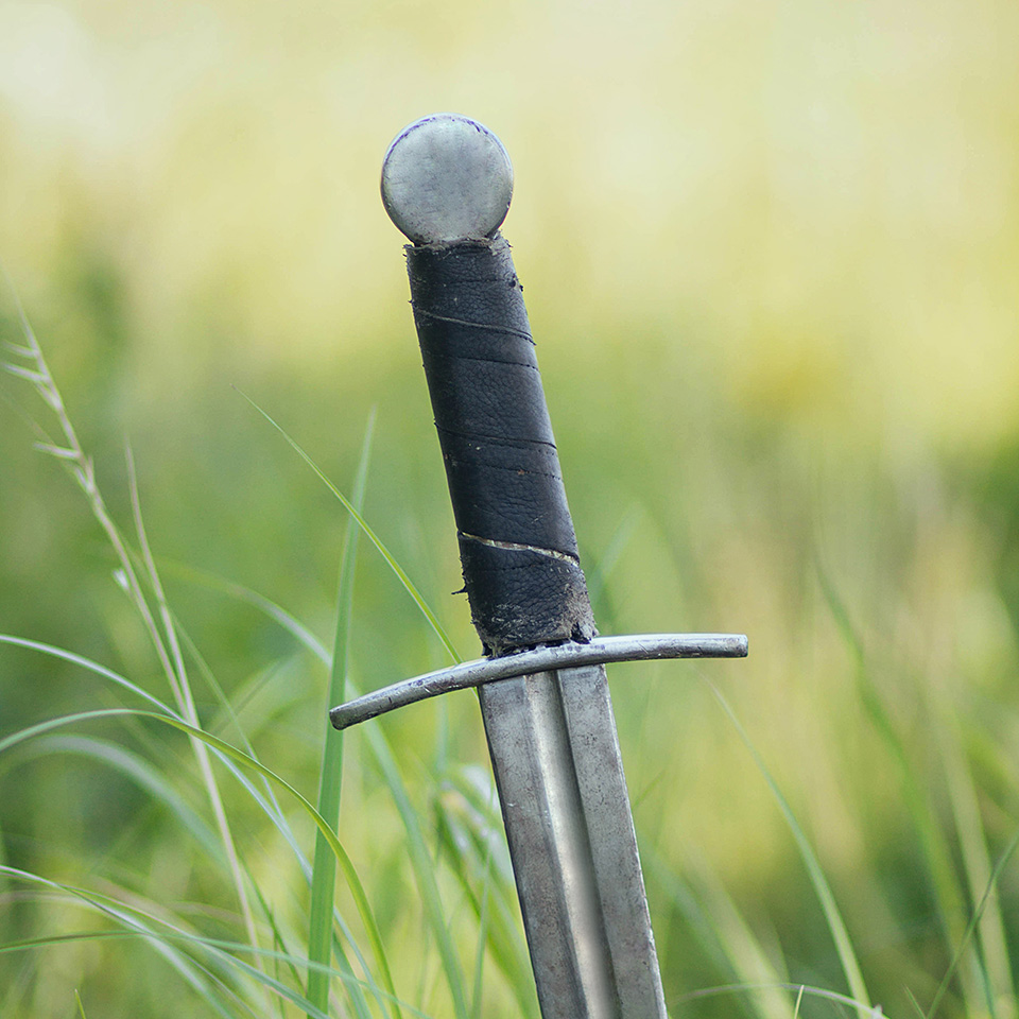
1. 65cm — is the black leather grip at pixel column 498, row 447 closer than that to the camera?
Yes.
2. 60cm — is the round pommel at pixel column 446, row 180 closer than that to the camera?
Yes.
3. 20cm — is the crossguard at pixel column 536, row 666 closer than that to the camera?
No.
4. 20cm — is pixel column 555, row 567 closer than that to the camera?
No.
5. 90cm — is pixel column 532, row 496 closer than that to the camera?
Yes.
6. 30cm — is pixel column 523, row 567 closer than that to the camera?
No.
